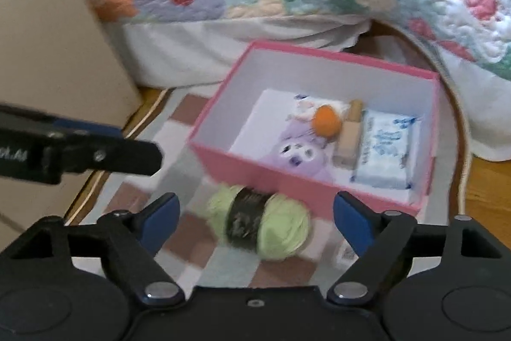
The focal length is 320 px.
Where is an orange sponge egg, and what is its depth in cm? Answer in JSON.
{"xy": [327, 123], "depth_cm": 43.5}
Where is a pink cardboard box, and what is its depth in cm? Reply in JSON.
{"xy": [238, 127], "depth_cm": 50.8}
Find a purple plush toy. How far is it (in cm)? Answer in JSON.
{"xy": [298, 153], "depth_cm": 42.3}
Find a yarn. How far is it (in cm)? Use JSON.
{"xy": [286, 220], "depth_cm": 33.3}
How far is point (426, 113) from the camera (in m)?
0.411
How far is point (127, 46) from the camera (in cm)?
55.2
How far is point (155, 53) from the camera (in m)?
0.553
